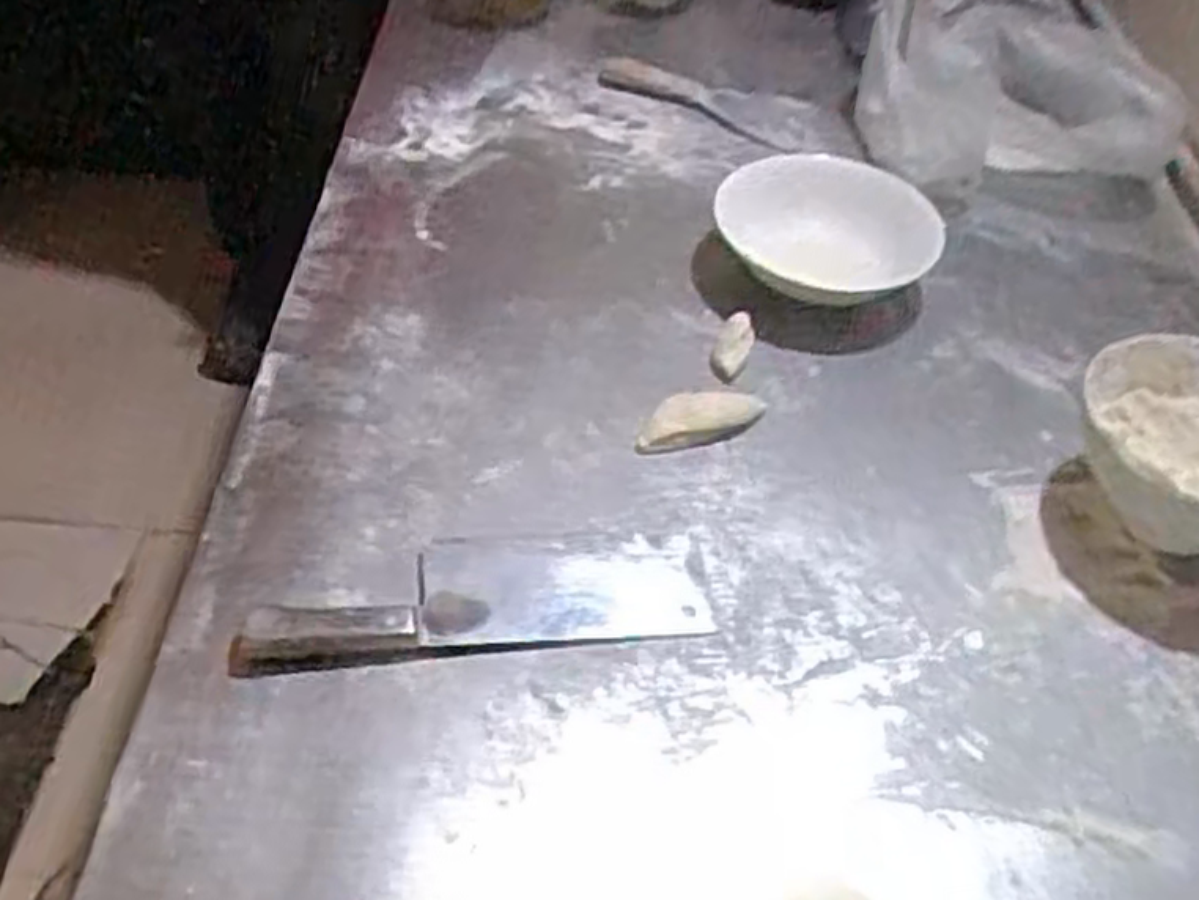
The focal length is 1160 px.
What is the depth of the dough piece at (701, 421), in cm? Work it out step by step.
Edges: (641, 428), (766, 407)
Real size across the line of sight ≈ 8.9 cm
Size in the image = √((766 − 641)² + (428 − 407)²) = 127 px
Depth = focal length × real size ÷ size in the image = 1160 × 8.9 ÷ 127 = 81.3 cm
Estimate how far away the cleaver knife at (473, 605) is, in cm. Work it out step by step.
Edges: (241, 627), (701, 587)
Real size across the line of sight ≈ 27.8 cm
Size in the image = √((701 − 241)² + (627 − 587)²) = 462 px
Depth = focal length × real size ÷ size in the image = 1160 × 27.8 ÷ 462 = 69.8 cm
